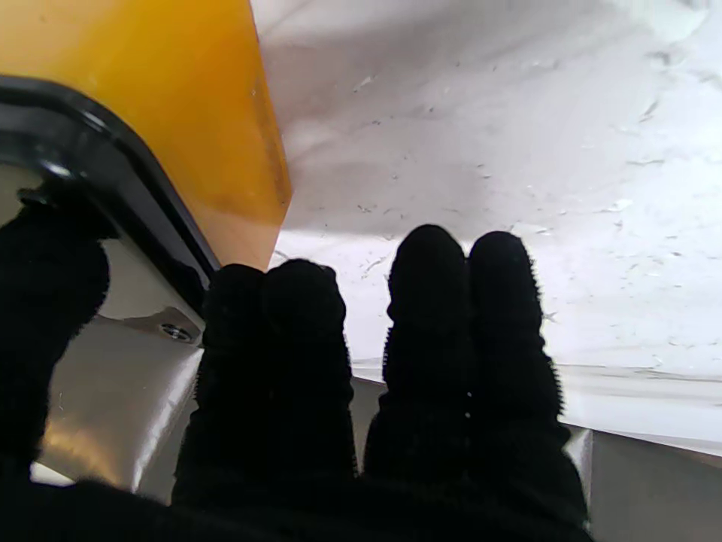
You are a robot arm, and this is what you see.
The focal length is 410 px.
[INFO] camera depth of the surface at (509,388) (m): 0.085
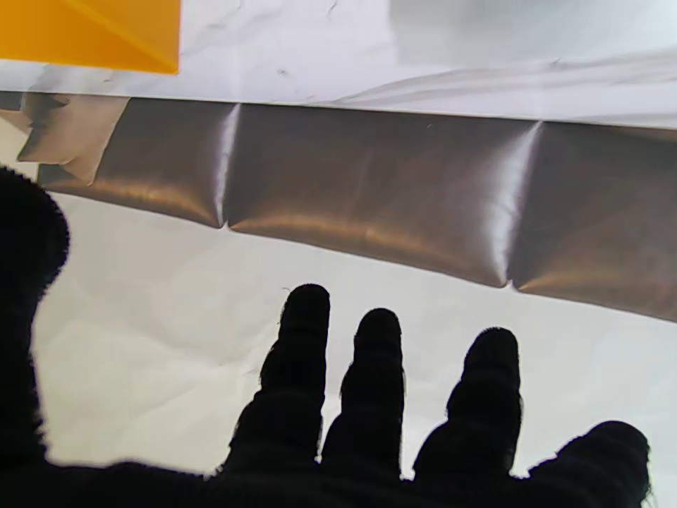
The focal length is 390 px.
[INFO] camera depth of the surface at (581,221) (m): 0.413
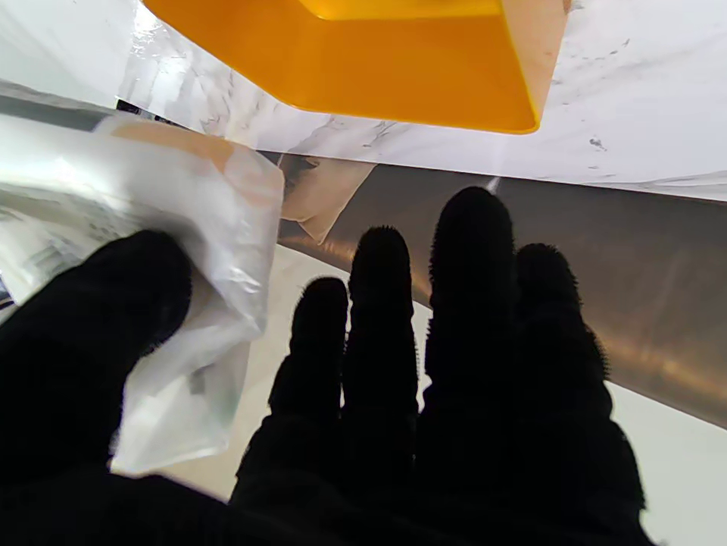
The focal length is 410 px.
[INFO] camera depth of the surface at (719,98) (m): 0.222
